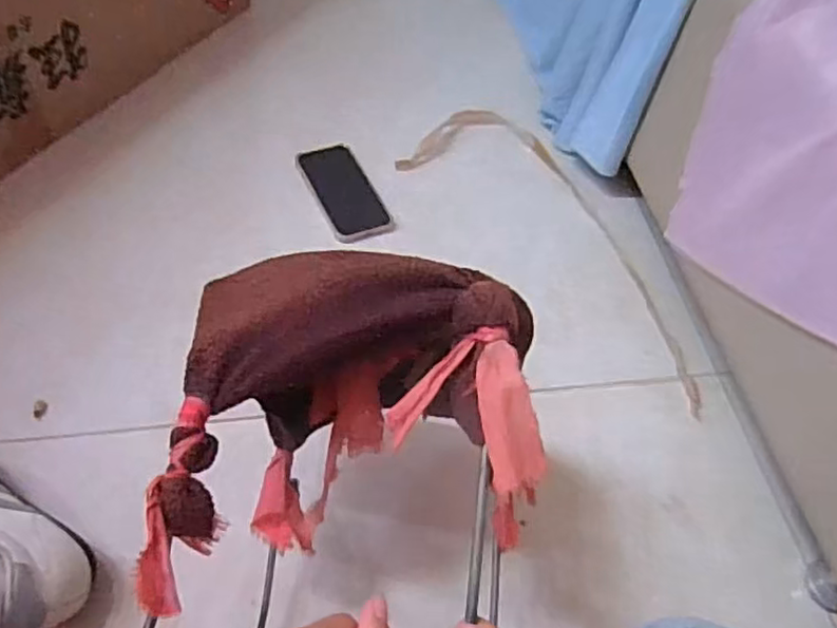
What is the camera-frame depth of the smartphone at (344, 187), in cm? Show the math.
Opposite edges: (321, 148), (369, 236)
Physical size across the line of sight: about 12.5 cm
Apparent size = sqrt((369 - 321)^2 + (236 - 148)^2) = 100 px
Focal length: about 710 px
Distance from the camera = focal length * physical size / apparent size = 710 * 12.5 / 100 = 88.8 cm
